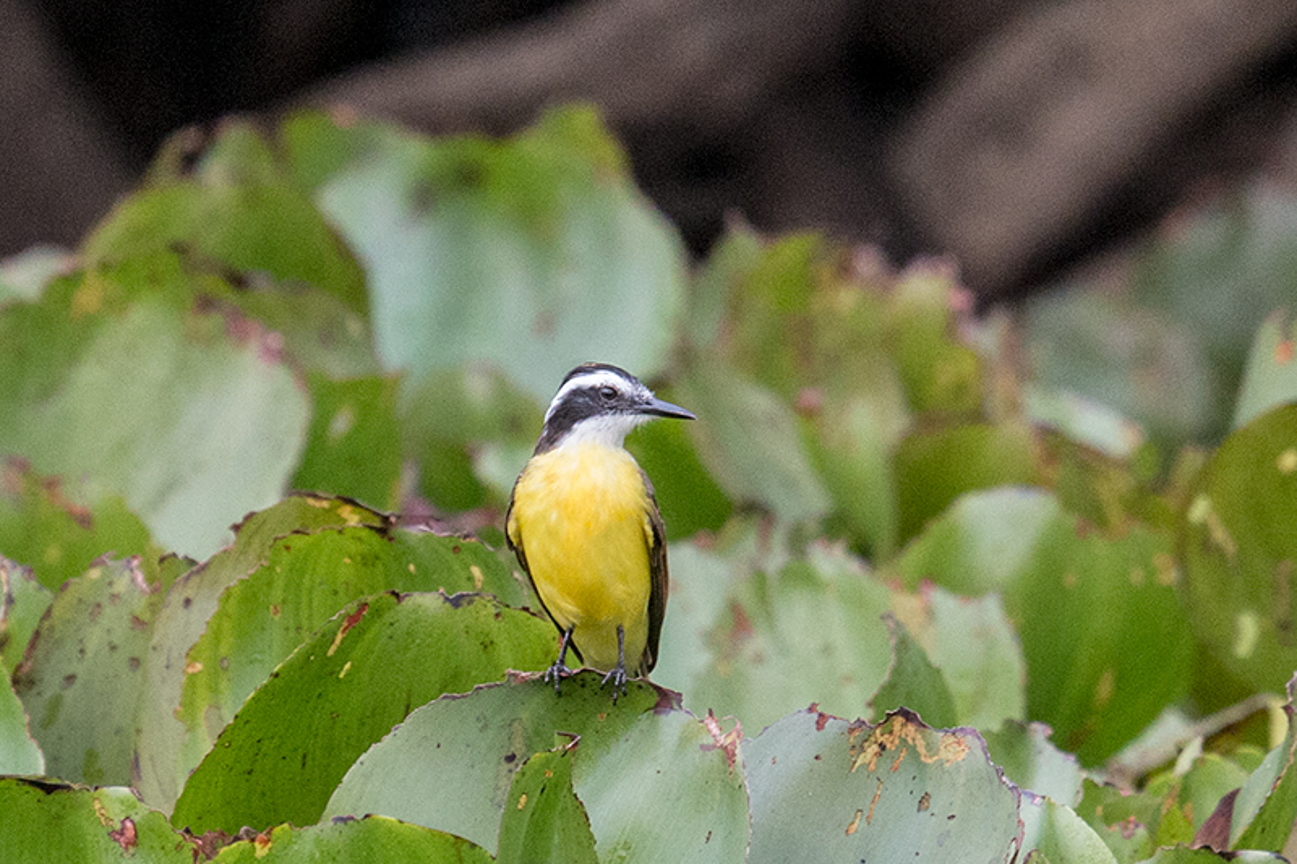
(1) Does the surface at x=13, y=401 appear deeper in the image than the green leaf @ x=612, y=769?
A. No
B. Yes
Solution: B
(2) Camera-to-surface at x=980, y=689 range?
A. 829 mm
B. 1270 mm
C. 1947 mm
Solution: A
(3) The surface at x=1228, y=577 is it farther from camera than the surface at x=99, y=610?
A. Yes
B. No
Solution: A
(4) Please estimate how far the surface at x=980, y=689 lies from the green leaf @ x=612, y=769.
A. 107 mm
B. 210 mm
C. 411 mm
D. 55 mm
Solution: B
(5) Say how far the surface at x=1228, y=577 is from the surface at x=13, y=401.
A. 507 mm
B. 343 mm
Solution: A
